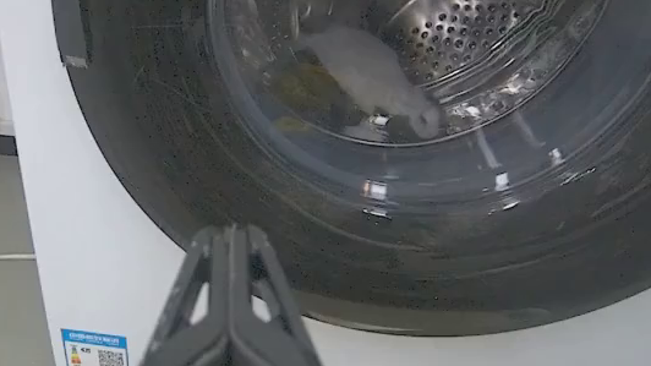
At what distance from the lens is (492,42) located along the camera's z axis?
460 millimetres

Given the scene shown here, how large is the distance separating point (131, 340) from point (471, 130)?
378 mm

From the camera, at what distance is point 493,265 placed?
469 mm

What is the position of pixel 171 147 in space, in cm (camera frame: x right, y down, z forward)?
(-11.5, -2.6, 43.6)

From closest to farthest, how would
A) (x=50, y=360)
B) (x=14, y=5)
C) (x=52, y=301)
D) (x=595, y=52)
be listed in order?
(x=14, y=5) → (x=595, y=52) → (x=52, y=301) → (x=50, y=360)

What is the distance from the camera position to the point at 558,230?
457 millimetres

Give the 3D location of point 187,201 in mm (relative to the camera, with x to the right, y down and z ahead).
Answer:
(-107, 15, 453)

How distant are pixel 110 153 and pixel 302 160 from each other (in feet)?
0.507

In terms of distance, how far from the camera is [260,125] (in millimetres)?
474

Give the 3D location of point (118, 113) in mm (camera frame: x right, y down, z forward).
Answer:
(-149, -50, 417)

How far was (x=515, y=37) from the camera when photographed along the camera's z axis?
1.500 ft

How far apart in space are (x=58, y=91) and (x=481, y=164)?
0.336 meters

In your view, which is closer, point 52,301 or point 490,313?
point 490,313

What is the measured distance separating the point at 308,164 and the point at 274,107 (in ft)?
0.184

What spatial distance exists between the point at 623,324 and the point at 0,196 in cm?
95.7

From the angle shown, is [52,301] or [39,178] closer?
[39,178]

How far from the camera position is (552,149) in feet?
1.576

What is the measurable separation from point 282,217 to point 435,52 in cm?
16.9

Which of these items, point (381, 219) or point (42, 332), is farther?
point (42, 332)

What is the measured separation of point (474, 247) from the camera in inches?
18.37

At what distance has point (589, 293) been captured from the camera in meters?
0.472

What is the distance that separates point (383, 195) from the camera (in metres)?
0.501

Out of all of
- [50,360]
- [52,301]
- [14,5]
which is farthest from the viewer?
[50,360]
